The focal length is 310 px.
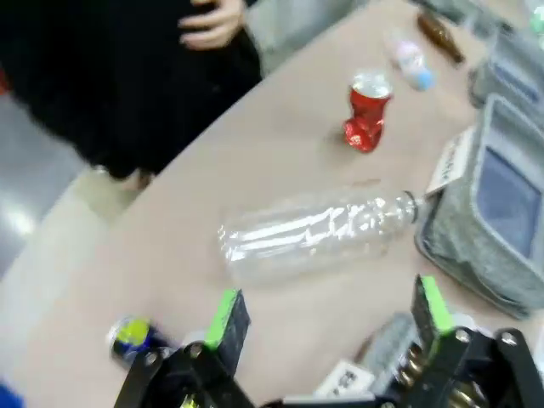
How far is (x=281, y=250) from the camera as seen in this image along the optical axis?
0.351m

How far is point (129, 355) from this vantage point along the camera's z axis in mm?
258

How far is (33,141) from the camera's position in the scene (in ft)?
5.129

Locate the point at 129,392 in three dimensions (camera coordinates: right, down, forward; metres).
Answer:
(-0.044, 0.056, 0.076)

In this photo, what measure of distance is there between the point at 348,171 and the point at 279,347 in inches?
9.70

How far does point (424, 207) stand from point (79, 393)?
50.7 centimetres

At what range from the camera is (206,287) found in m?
0.338

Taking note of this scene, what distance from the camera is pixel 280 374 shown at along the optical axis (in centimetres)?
29.4

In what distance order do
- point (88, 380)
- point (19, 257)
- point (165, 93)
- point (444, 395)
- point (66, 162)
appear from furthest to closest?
1. point (66, 162)
2. point (19, 257)
3. point (165, 93)
4. point (88, 380)
5. point (444, 395)

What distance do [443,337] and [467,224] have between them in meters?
0.246

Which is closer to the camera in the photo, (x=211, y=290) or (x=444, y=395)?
(x=444, y=395)

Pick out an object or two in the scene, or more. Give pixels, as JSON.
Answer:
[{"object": "clear bottle", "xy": [314, 234]}]

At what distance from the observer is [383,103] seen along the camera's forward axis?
1.098ft

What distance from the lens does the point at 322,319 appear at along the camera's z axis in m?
0.322

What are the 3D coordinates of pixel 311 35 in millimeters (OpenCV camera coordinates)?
(305, -1340, 2115)

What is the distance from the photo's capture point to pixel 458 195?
0.302 m

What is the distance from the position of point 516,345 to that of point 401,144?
1.358 feet

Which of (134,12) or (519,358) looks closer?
(519,358)
